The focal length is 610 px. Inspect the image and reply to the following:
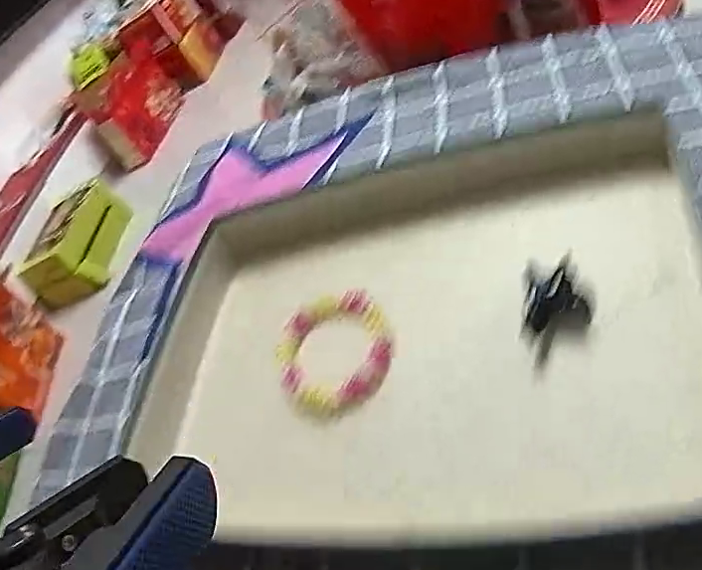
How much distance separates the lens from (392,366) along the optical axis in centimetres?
29.3

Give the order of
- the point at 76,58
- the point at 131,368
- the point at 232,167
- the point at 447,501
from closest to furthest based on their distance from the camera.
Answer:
the point at 447,501
the point at 131,368
the point at 232,167
the point at 76,58

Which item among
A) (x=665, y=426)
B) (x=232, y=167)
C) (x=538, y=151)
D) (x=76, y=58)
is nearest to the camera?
(x=665, y=426)

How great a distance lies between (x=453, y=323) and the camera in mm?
291

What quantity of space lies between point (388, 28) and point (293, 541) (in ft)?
2.285

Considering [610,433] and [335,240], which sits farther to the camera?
[335,240]

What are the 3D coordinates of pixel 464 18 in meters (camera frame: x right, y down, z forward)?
(0.130, -0.331, 0.699)

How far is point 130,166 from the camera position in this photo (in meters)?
2.281

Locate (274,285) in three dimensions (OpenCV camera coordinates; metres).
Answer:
(-0.048, 0.001, 0.382)

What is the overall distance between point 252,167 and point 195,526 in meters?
0.426

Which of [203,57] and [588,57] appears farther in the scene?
[203,57]

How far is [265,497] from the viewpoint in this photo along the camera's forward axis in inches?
11.15

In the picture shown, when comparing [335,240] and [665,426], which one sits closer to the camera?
[665,426]

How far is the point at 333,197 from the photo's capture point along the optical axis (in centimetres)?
37.0

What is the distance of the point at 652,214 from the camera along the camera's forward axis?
27.3cm

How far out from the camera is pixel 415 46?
759mm

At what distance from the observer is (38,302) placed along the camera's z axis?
1.854 meters

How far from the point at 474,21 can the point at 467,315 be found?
21.61 inches

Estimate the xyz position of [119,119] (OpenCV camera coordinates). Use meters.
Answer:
(-0.897, -0.612, 2.155)

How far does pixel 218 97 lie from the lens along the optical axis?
234.6 cm

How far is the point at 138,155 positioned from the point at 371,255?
2.118 m

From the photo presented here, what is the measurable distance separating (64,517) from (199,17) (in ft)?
9.399

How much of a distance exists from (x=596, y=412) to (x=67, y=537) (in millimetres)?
198
